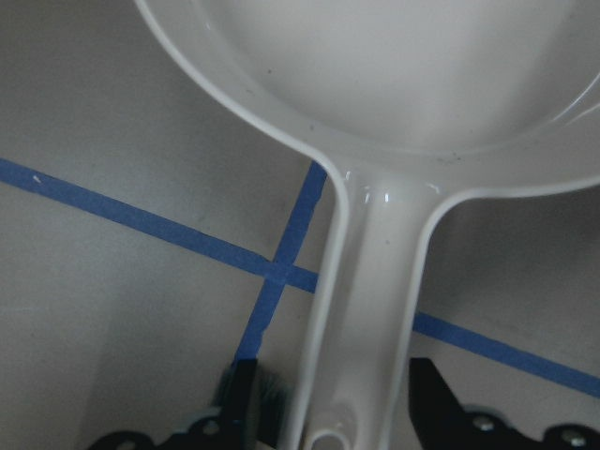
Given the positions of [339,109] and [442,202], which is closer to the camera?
[442,202]

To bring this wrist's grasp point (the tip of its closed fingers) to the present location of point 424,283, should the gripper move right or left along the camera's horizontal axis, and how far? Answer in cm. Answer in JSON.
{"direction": "right", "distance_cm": 4.6}

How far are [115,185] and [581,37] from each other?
21.2cm

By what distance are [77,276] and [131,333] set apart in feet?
0.120

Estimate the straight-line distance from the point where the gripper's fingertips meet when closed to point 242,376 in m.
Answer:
0.038

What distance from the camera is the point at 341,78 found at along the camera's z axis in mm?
189

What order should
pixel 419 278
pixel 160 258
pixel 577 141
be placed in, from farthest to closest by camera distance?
pixel 160 258 > pixel 577 141 > pixel 419 278

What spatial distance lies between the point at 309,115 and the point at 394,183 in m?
0.079

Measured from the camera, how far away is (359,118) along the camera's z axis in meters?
0.192

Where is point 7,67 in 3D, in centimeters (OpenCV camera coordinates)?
(-12.7, -6.9, 18.6)

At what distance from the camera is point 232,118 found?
19.2cm

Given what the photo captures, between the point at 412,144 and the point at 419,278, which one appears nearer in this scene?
the point at 419,278

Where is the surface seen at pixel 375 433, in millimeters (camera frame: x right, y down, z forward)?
(21, 60, 126)

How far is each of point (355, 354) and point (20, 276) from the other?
16.5cm

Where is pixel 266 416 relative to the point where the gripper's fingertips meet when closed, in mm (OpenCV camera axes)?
(-29, 36, 53)

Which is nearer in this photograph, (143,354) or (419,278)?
(419,278)

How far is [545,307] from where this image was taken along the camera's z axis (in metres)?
0.210

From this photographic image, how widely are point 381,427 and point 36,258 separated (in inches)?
6.64

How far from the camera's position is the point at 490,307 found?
210mm

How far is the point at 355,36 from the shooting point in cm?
18.6

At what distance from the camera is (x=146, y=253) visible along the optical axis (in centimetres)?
20.1

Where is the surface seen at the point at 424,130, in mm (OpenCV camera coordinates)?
(55, -43, 193)

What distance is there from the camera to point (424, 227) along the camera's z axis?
122 millimetres

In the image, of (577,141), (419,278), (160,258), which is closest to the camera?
(419,278)

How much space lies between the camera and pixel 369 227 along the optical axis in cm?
12.4

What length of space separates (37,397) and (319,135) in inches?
7.27

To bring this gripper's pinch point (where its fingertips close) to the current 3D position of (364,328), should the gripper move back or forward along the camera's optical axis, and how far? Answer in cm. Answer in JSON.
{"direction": "back", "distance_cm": 3.6}
